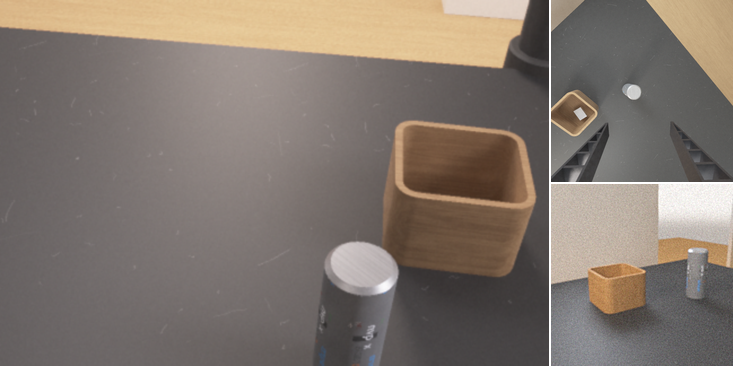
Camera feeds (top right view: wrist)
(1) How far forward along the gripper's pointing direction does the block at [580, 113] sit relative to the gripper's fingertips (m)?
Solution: 0.334m.
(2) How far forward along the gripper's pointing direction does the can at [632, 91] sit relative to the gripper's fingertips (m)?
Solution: 0.287m.
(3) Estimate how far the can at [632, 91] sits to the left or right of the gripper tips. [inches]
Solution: Left: 0.9in.
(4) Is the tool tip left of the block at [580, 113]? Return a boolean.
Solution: False
